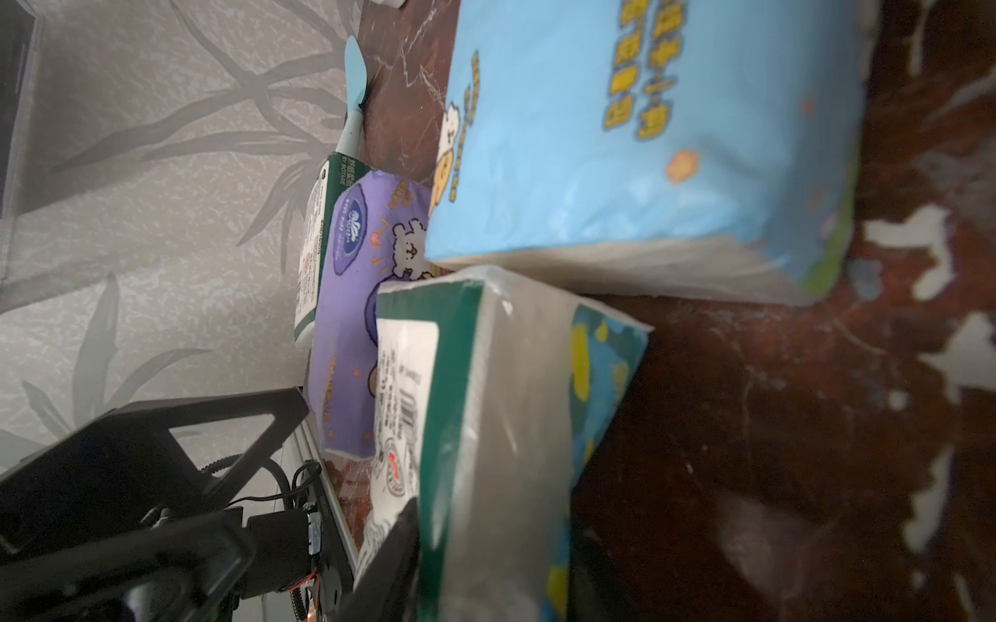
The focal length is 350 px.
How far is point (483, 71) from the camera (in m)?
0.090
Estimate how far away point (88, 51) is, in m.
0.433
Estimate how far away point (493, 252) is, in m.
0.085
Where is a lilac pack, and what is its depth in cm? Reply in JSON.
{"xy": [375, 253], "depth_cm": 16.3}
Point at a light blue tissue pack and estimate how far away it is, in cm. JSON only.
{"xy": [651, 130], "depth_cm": 5.2}
